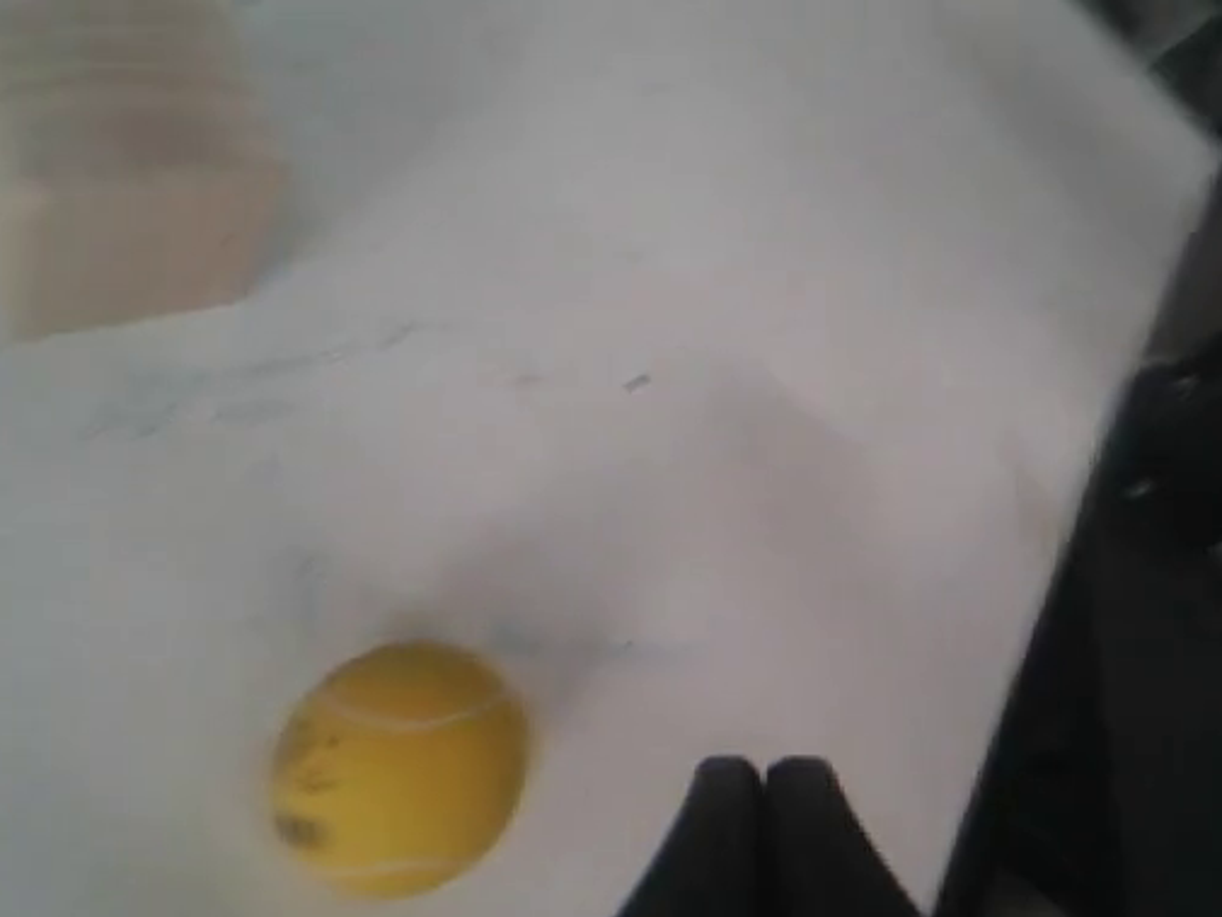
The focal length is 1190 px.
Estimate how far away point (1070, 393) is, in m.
0.543
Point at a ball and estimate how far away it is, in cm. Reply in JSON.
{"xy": [395, 768], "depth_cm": 26.7}
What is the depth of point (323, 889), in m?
0.292
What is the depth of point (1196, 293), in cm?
63.2
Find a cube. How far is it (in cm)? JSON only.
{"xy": [119, 194], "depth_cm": 28.9}
